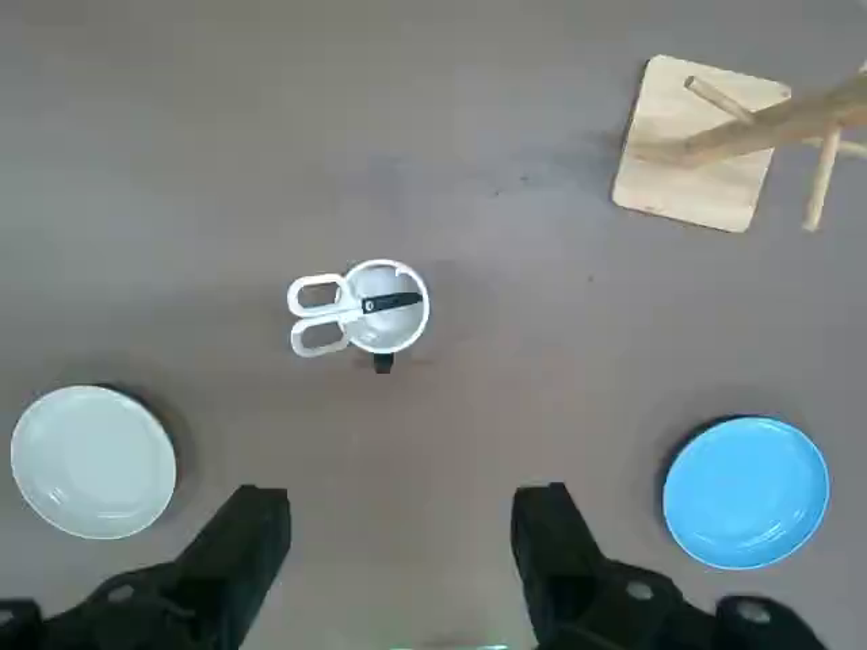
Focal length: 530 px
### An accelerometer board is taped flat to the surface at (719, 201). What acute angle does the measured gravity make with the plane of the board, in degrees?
89 deg

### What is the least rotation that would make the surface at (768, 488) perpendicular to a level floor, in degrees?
86 deg

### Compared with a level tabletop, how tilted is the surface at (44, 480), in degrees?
22 deg

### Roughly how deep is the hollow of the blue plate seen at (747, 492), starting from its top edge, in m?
0.017m

